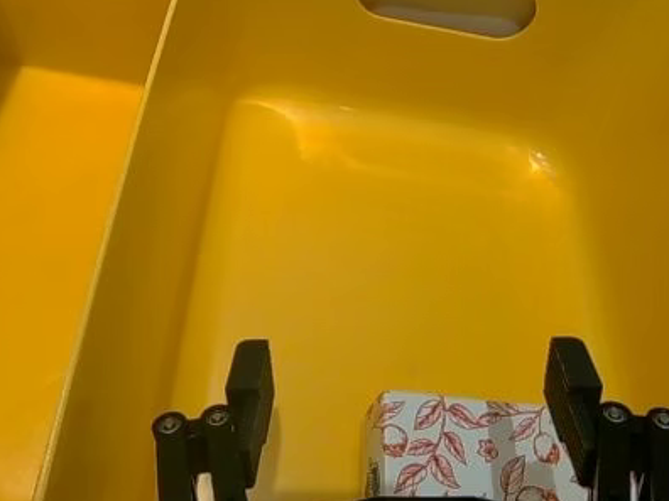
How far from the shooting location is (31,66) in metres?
0.32

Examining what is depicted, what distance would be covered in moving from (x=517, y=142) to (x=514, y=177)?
0.80 inches

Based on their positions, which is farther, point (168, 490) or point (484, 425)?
point (484, 425)

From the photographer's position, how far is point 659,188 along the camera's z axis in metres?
0.27

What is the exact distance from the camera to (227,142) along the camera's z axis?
313mm

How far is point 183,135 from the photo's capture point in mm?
214

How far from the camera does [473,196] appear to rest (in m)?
0.33

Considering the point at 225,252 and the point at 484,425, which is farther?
the point at 225,252

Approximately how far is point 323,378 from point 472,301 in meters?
0.08

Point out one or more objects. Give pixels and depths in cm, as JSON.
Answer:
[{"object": "reddish carton", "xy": [477, 446], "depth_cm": 23.1}]

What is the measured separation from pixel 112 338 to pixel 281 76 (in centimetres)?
19.4

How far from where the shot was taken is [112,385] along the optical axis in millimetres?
164

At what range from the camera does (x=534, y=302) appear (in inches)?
11.98

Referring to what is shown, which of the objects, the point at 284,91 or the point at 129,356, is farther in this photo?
the point at 284,91

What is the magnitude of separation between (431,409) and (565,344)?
8.3cm

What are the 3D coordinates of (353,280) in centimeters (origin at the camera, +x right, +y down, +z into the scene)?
(0.9, 1.3, 29.3)

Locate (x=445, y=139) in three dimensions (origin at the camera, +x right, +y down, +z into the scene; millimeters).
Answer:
(57, -58, 339)

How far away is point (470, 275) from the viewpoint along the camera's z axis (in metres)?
0.30
